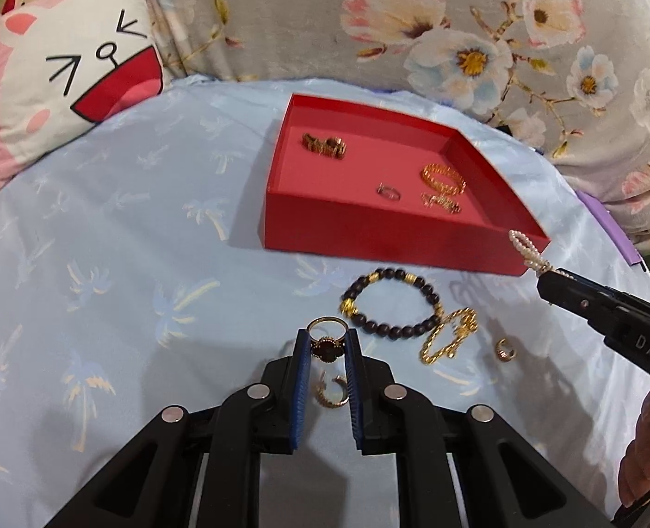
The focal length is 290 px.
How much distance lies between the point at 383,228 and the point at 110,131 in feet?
1.330

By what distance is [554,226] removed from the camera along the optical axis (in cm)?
32.7

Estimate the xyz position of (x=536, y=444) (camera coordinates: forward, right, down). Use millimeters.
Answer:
(121, 141, 121)

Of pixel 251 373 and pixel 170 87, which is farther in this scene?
pixel 170 87

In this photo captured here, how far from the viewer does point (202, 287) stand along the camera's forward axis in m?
0.165

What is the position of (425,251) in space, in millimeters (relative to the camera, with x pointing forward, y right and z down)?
(201, 74, -9)

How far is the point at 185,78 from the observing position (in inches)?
17.05

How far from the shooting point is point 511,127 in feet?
1.637

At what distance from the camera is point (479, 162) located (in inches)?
11.87

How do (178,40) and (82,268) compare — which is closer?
(82,268)

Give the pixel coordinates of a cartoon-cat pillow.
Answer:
[71, 69]

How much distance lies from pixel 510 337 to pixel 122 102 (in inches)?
22.58

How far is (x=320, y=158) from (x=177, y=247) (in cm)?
18.6

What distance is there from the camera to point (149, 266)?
0.546 feet

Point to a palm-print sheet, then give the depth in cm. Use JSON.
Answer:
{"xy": [94, 264], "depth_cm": 15.6}

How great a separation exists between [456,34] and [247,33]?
0.384m

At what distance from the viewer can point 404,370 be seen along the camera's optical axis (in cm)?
15.2

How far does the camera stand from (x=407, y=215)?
177 millimetres

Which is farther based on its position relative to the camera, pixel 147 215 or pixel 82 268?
pixel 147 215
